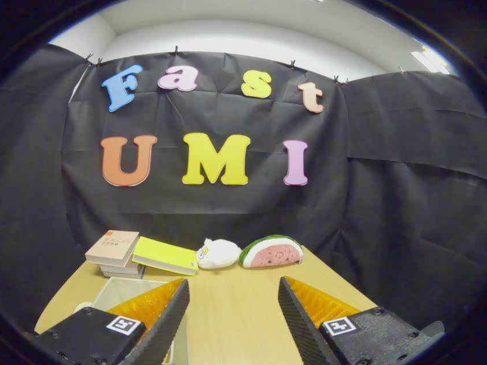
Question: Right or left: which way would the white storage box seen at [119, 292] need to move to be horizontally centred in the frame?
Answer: right

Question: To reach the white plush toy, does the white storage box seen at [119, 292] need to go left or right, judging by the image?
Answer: right

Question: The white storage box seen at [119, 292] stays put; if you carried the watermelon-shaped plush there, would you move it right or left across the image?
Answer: left

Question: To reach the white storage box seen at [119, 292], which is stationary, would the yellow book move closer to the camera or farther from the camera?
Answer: closer

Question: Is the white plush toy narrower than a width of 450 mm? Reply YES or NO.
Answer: YES

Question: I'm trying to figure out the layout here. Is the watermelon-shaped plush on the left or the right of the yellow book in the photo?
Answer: right

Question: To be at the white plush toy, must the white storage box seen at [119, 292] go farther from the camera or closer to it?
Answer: farther

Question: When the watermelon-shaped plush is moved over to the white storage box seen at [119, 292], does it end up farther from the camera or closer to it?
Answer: closer

